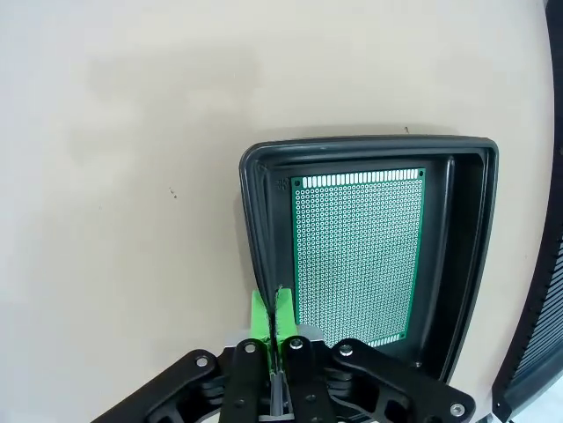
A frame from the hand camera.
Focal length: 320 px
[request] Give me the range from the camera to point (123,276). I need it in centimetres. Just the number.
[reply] 14.1
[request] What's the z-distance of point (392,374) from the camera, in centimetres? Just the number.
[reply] 8.4
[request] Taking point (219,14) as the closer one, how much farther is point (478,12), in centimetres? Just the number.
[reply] 2.7
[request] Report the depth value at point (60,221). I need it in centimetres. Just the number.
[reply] 12.6
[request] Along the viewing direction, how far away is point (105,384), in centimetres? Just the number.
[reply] 15.6
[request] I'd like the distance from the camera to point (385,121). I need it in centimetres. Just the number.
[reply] 15.2
